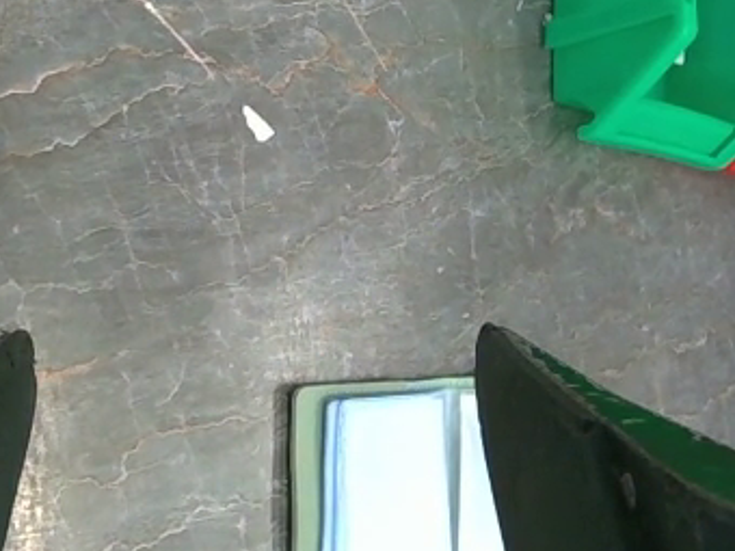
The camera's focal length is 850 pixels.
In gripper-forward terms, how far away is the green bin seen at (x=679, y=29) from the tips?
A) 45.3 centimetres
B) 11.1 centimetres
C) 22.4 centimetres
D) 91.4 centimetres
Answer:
C
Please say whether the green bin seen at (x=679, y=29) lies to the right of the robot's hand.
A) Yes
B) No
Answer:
A
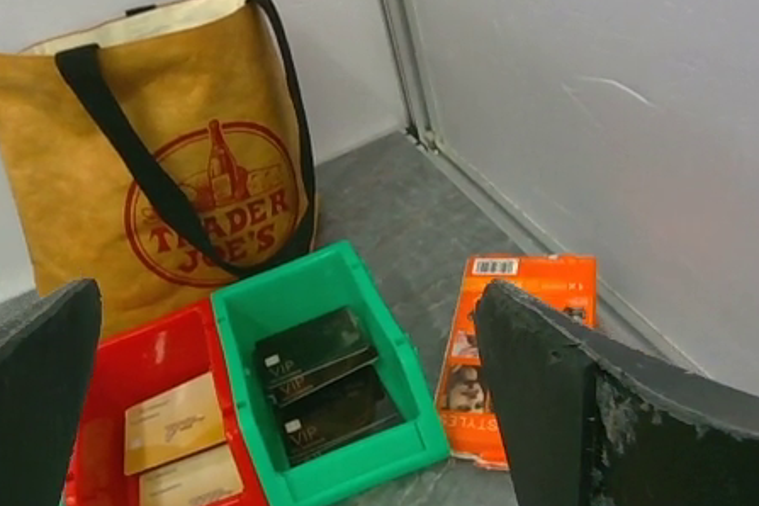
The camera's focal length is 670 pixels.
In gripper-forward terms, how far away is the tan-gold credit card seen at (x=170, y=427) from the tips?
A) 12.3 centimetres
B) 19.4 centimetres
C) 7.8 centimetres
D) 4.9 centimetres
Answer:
A
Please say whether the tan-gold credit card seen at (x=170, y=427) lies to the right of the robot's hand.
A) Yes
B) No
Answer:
B
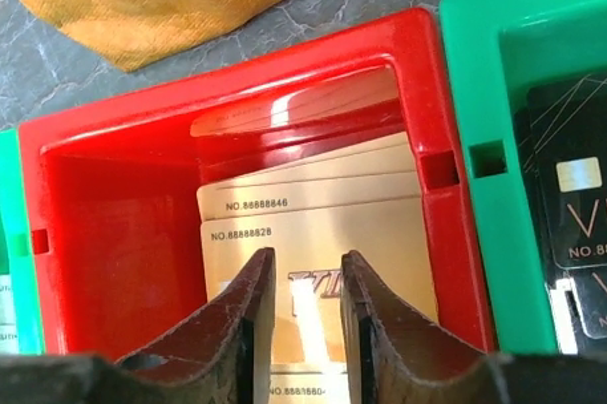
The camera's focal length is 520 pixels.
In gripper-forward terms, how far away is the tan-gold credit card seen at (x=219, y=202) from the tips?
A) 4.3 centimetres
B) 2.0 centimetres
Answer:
A
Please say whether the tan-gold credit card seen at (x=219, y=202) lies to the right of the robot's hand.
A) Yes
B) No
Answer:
B
